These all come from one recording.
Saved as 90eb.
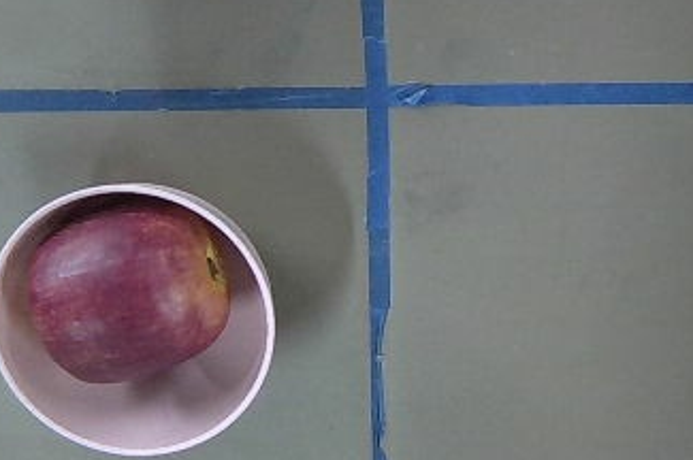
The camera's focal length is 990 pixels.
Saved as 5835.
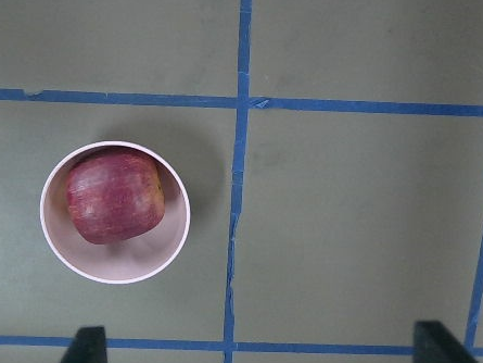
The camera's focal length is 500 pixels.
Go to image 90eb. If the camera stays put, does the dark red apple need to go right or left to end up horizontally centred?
right
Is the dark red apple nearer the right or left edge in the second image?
left
